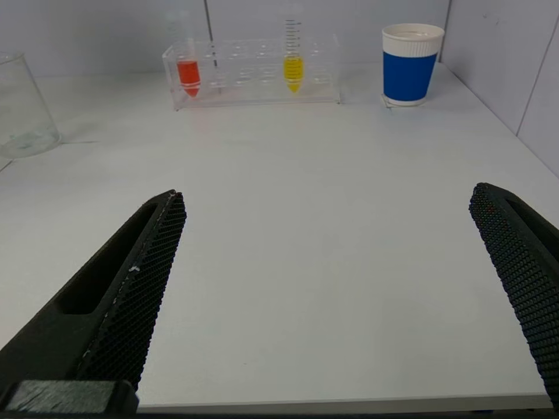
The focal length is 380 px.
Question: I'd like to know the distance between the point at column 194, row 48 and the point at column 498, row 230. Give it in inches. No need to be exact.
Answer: 25 inches

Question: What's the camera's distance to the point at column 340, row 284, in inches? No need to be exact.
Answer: 11 inches

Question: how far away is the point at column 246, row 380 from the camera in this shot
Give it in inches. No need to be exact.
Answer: 9 inches

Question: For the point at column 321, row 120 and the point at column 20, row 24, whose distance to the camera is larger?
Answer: the point at column 20, row 24

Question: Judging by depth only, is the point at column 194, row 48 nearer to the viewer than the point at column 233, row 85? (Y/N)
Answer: N

